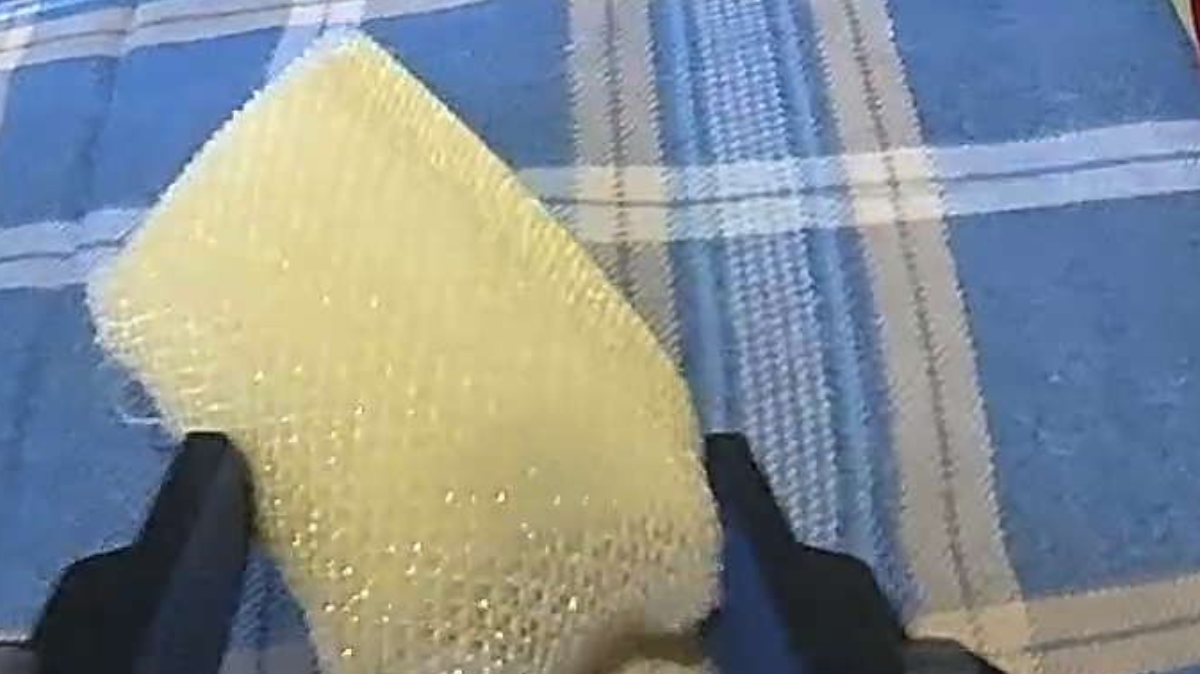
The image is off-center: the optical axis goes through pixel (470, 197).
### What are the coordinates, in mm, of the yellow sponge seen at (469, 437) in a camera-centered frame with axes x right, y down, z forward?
(0, 27, 112)

